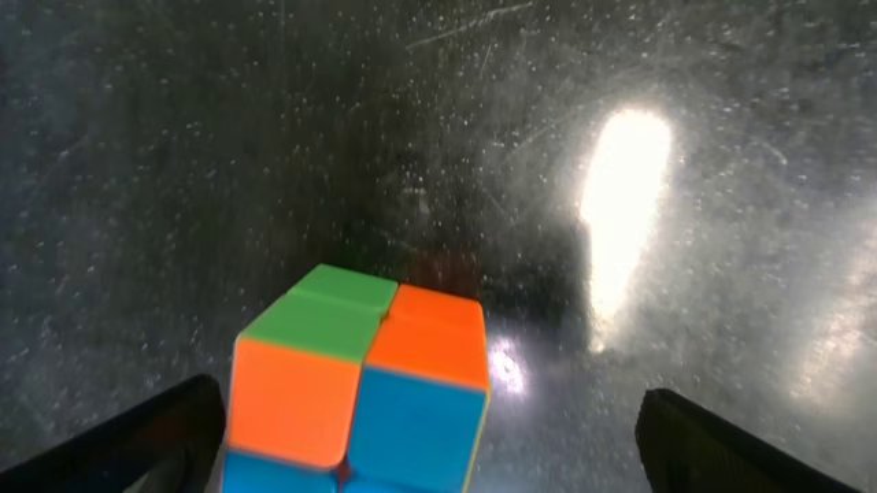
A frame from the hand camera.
Based on this wrist cam shot, is the cube @ (366, 384) left of where the TCP is now? (Y/N)
Answer:
Y.
What's the distance to the cube @ (366, 384) from the camera position? Round it.
Answer:
9 cm.
